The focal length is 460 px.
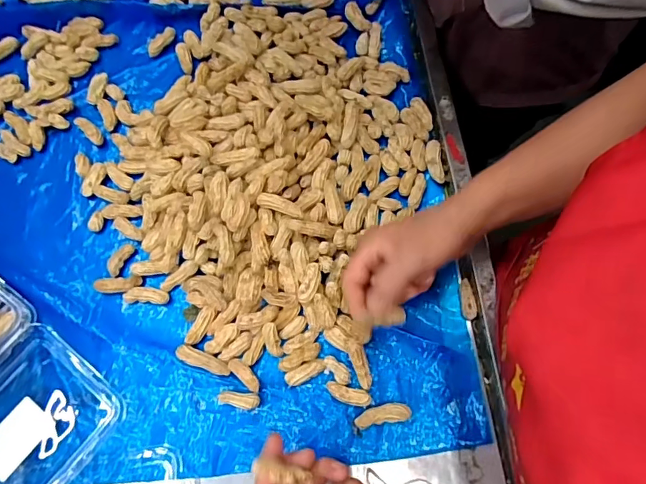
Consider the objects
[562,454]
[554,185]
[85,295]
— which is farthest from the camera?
[85,295]

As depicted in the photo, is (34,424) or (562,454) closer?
(562,454)

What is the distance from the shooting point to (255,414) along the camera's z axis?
1.396ft

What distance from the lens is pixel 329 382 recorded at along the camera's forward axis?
0.427m

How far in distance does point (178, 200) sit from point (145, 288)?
94mm

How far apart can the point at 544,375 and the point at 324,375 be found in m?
0.239

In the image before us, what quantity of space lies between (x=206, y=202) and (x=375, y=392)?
0.810 ft

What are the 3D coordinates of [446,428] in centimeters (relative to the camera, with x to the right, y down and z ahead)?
(11.1, 16.8, 41.5)

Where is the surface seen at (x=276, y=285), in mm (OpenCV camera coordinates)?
(-45, 43, 452)

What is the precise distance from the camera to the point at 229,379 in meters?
0.437

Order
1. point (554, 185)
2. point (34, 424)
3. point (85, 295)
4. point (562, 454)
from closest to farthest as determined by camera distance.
point (562, 454) < point (554, 185) < point (34, 424) < point (85, 295)

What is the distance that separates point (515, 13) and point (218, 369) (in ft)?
1.308

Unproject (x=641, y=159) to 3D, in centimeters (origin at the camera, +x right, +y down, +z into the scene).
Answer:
(16.1, -4.2, 23.4)

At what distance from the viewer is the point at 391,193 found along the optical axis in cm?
48.5

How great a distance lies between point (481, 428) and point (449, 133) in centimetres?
28.8

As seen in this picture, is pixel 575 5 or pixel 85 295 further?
pixel 85 295

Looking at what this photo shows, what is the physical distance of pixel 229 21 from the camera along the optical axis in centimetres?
55.5

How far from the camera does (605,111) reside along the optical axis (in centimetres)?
33.5

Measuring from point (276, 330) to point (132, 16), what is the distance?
1.382ft

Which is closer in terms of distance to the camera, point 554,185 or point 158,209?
point 554,185

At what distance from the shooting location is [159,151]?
0.489 m

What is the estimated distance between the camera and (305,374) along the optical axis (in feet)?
1.398

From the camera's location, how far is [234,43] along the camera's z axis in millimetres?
550
